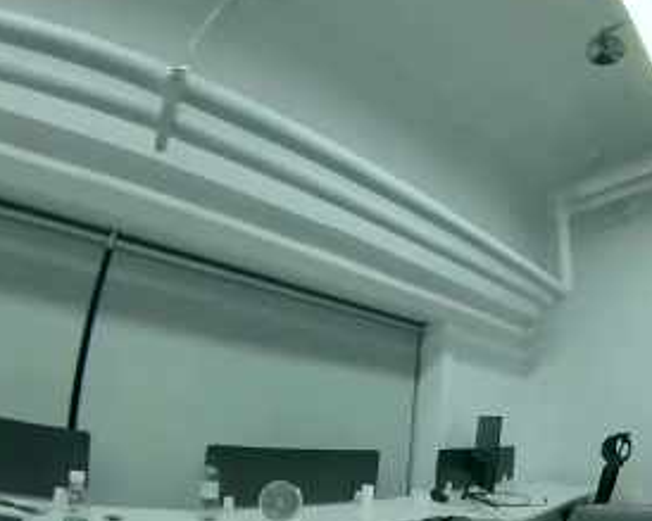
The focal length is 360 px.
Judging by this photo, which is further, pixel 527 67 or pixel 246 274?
pixel 527 67

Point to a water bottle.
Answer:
[77,519]

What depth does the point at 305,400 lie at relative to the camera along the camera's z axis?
1.750 metres

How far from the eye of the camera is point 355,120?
6.818ft

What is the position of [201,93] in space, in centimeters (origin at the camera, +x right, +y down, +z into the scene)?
(-39.7, -51.4, 114.0)

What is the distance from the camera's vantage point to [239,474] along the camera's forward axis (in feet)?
4.132

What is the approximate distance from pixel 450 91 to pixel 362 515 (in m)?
2.519

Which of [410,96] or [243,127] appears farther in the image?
[410,96]

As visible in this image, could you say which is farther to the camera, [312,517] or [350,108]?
[350,108]

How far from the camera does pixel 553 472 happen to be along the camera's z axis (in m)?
1.868

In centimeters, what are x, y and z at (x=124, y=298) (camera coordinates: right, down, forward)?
(-86.5, 13.2, 154.8)

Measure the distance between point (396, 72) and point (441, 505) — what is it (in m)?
2.569

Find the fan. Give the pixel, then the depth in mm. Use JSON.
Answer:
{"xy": [281, 503], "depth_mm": 1032}

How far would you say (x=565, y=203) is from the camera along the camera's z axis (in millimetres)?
2230

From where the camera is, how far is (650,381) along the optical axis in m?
1.585

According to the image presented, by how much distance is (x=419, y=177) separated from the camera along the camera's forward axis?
2.203 meters

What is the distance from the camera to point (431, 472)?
1.722 m

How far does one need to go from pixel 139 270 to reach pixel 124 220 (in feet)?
0.773

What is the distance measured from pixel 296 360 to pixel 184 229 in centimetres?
79.9
